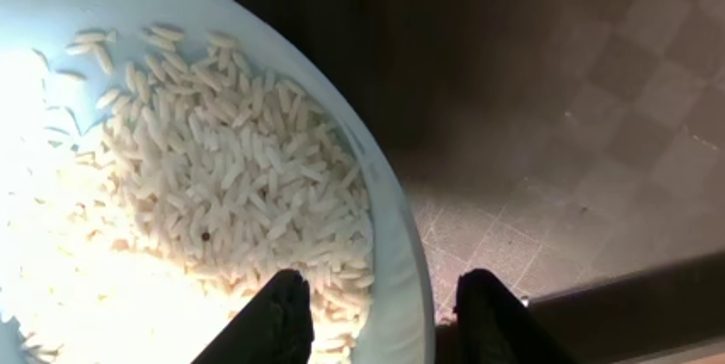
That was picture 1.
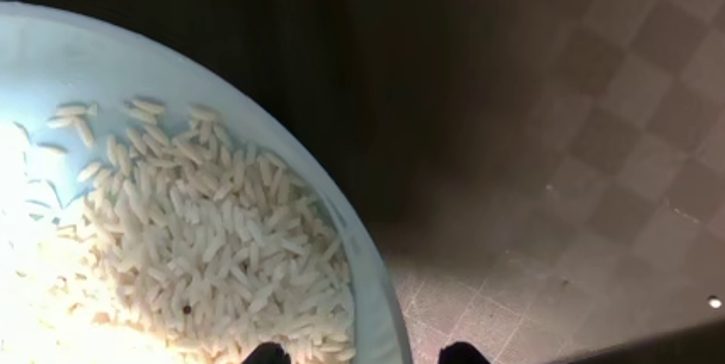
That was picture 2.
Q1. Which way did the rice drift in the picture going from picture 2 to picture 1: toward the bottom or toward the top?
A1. Toward the top.

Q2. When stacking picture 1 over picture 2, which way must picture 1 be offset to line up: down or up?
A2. Down.

